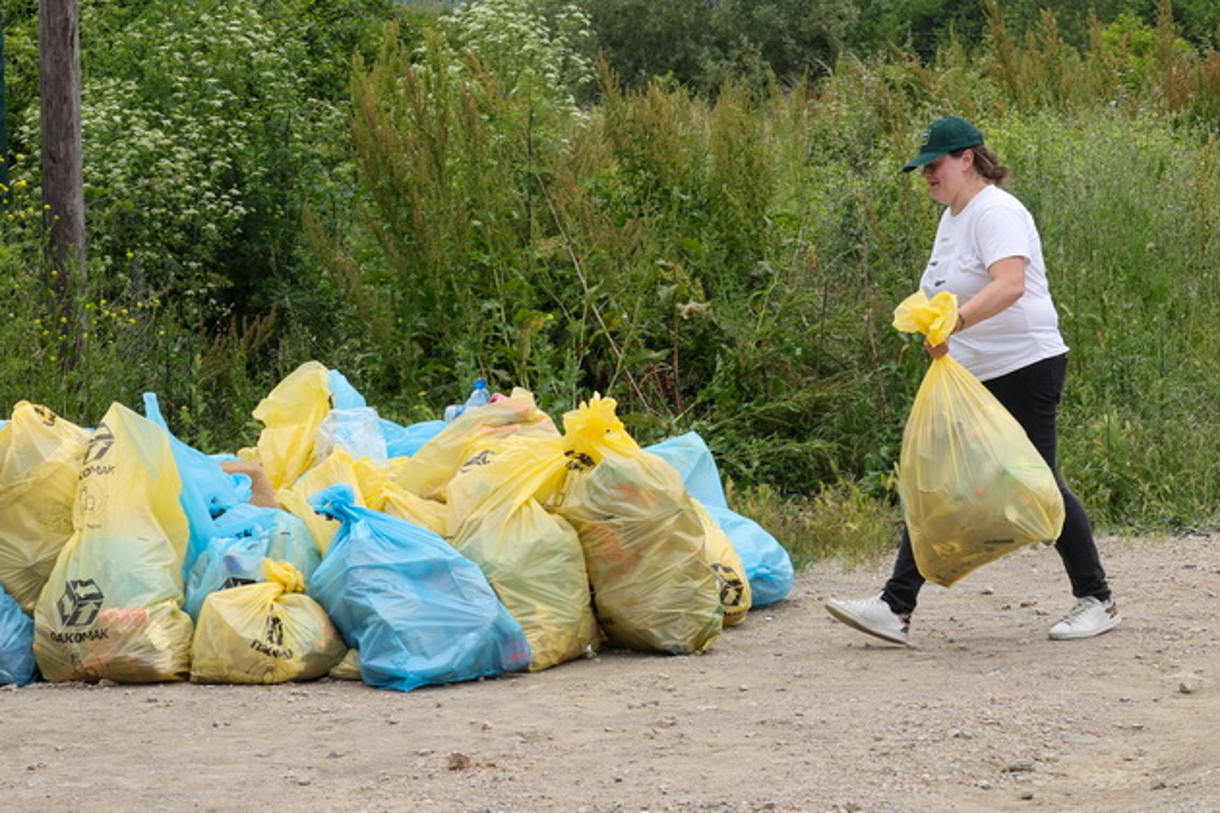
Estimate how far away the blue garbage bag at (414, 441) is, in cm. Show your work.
Edges: (380, 425), (447, 423)
True size ≈ 24.5 cm
Size in the image = √((447 - 380)² + (425 - 423)²) = 67 px
Focal length ≈ 3340 px
Depth = focal length · true size / size in the image = 3340 · 24.5 / 67 = 1221.3 cm
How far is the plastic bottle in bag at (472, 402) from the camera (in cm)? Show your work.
Edges: (444, 419), (492, 394)
True size ≈ 19.4 cm
Size in the image = √((492 - 444)² + (419 - 394)²) = 54 px
Depth = focal length · true size / size in the image = 3340 · 19.4 / 54 = 1199.9 cm
